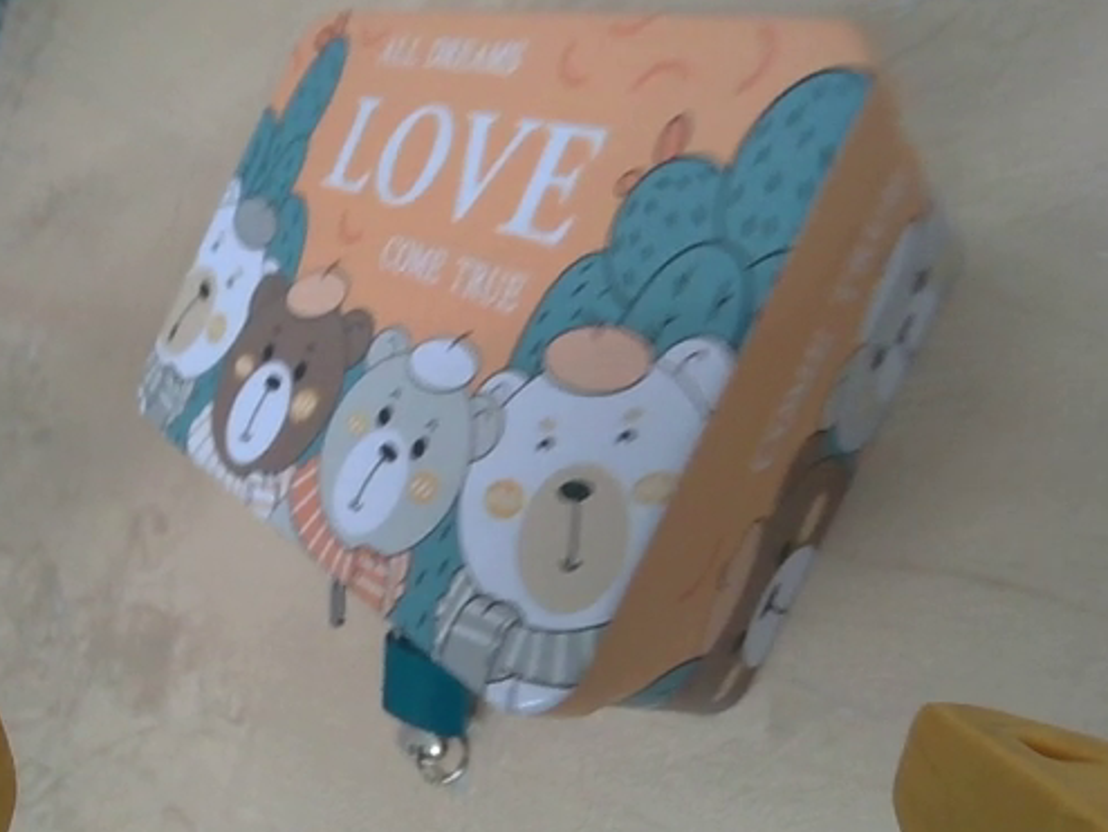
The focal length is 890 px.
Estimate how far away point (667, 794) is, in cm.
20.1
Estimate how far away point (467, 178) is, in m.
0.191
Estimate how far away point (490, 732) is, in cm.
23.6
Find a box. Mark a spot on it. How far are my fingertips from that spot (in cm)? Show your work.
Where the fingertips would meet: at (452, 745), depth ~ 9.4 cm
Box: at (552, 310), depth ~ 16.6 cm
Forward = object depth - fingertip depth = 16.6 - 9.4 = 7.2 cm
Right of the fingertips ~ 1.9 cm
Down from the fingertips ~ -5.6 cm
Total distance = sqrt(forward**2 + right**2 + down**2) = sqrt(7.2**2 + 1.9**2 + (-5.6)**2) = 9.3 cm
